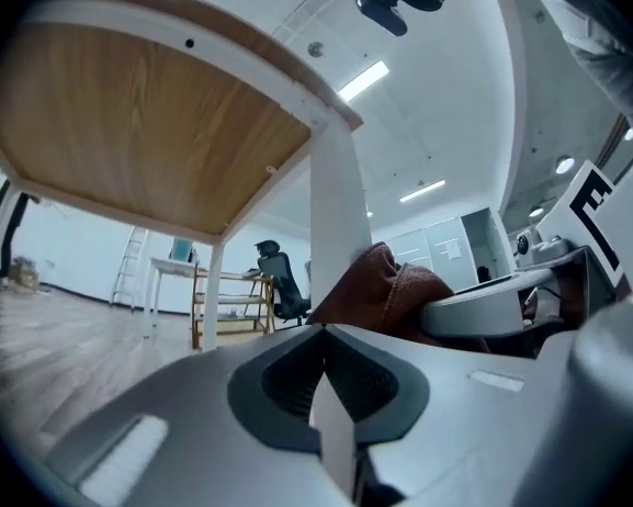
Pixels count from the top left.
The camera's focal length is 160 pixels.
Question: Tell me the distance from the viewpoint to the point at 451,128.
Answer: Around 2.4 meters.

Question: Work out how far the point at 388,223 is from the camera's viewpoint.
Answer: Around 5.1 meters.

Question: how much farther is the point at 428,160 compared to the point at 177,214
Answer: Around 2.9 meters.

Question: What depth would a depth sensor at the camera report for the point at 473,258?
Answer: Around 3.2 meters.

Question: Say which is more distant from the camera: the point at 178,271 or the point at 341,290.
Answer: The point at 178,271.

